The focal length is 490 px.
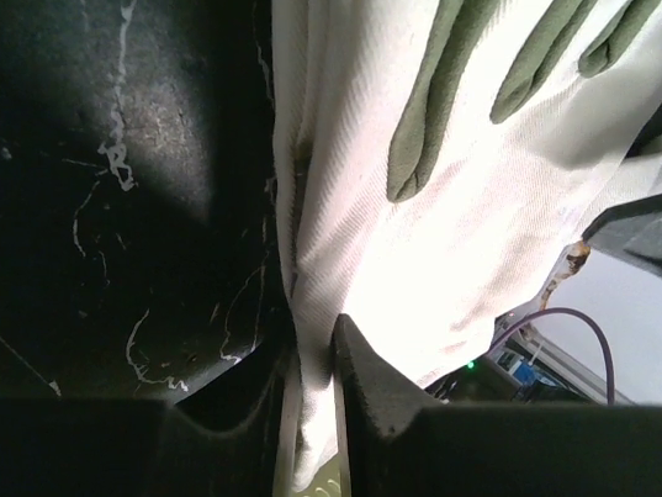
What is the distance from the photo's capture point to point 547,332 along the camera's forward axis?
0.816 m

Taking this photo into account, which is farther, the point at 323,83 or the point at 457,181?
the point at 457,181

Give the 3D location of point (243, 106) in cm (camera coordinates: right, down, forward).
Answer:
(-1.5, -2.5, 8.4)

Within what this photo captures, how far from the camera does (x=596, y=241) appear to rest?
6.10 inches

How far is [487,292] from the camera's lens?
0.208 meters

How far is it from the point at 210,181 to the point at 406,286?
9.7 cm

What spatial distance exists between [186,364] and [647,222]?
140mm

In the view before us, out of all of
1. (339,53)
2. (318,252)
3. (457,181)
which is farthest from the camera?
(457,181)

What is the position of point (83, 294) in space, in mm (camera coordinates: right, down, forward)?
(-43, 8, 82)

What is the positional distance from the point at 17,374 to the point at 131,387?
0.100ft

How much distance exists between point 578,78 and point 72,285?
0.151m

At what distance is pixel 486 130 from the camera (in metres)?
0.140

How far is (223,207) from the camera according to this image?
0.096 meters

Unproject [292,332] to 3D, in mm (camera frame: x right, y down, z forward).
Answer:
(-10, 21, 123)

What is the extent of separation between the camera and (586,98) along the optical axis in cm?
16.0

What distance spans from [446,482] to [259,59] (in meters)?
0.071

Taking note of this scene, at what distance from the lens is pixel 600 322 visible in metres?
0.730

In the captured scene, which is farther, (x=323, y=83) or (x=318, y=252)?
(x=318, y=252)

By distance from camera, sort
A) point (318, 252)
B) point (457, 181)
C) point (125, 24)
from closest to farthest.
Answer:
point (125, 24)
point (318, 252)
point (457, 181)

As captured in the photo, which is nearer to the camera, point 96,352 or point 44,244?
point 44,244

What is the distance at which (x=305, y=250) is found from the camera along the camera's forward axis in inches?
4.37

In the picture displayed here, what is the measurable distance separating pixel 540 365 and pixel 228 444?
0.852 metres

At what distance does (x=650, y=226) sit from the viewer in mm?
149
